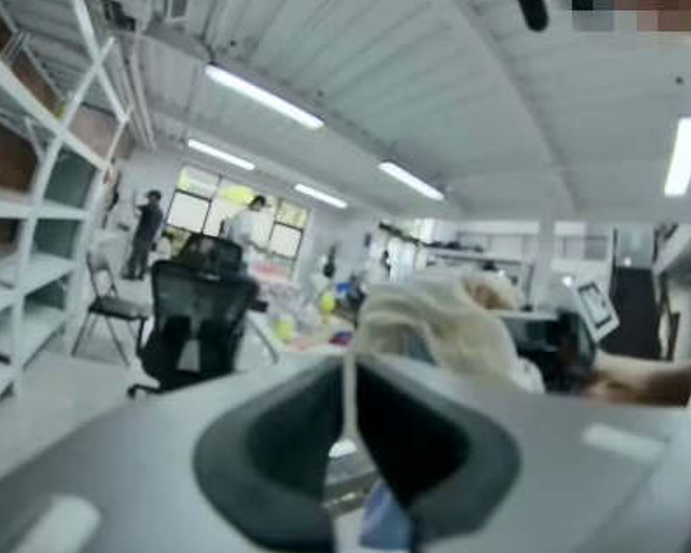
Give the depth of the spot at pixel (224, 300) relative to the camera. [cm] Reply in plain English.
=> The camera sees the spot at pixel (224, 300) at a depth of 121.6 cm.
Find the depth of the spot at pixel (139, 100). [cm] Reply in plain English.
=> Looking through the camera, the spot at pixel (139, 100) is about 223.5 cm away.
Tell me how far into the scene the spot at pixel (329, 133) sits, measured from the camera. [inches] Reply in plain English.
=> The camera sees the spot at pixel (329, 133) at a depth of 113.0 in.
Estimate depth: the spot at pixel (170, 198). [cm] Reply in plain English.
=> The distance from the camera to the spot at pixel (170, 198) is 405.0 cm.
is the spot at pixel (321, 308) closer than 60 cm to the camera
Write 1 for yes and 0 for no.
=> 0
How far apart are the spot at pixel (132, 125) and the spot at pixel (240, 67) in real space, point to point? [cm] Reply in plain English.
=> The distance of the spot at pixel (132, 125) from the spot at pixel (240, 67) is about 279.4 cm.
